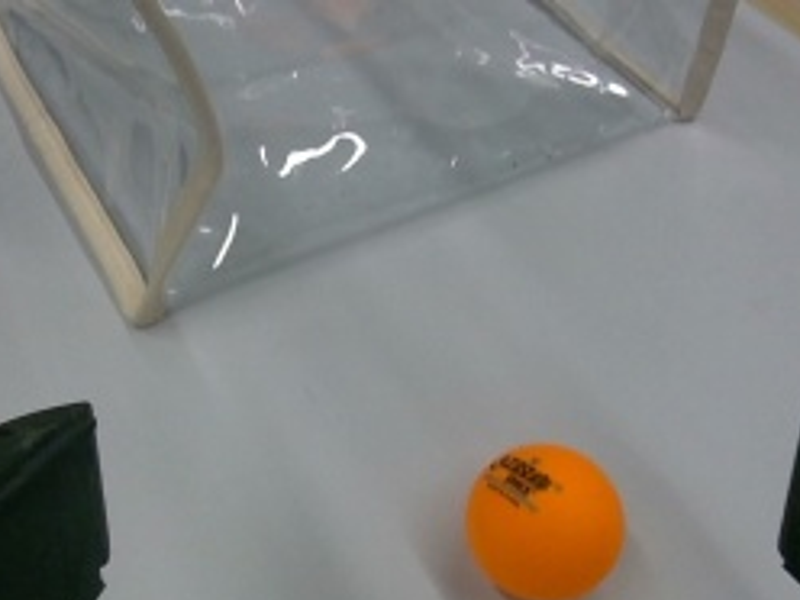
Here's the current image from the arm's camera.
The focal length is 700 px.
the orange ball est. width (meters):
0.04
